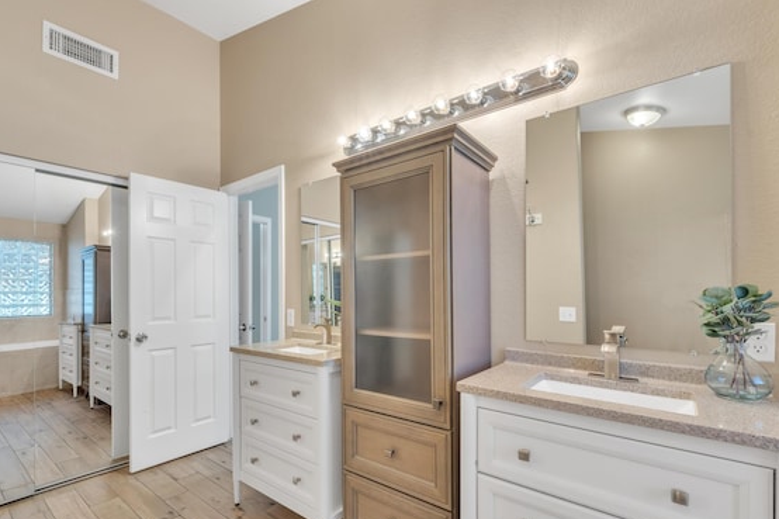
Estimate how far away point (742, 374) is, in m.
1.18
